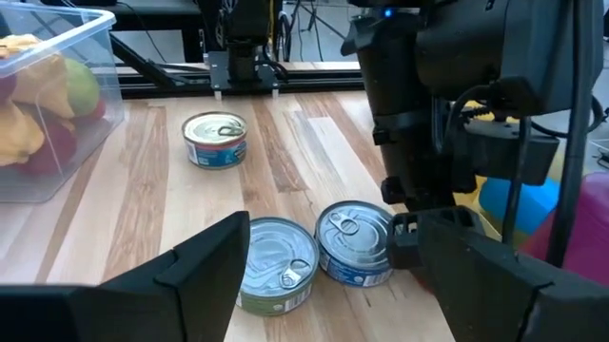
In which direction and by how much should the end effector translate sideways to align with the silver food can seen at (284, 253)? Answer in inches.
About 1.2 inches left.
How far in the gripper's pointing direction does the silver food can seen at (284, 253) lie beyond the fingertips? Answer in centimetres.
14.0 centimetres in the pointing direction.
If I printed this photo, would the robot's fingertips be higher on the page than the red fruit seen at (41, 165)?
No.
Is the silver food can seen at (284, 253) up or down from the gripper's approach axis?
Shift down.
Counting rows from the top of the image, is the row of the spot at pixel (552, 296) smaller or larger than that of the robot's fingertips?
The row number is larger for the spot at pixel (552, 296).
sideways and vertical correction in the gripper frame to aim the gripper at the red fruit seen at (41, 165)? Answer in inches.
You'd move 11.5 inches left and 2.0 inches down.
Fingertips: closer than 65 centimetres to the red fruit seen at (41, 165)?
yes
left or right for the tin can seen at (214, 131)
Pretty sure it's left.
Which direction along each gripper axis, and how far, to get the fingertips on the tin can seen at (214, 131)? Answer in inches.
Go 5.1 inches left, 1.5 inches down and 12.0 inches forward.
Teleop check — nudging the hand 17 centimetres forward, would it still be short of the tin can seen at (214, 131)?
yes
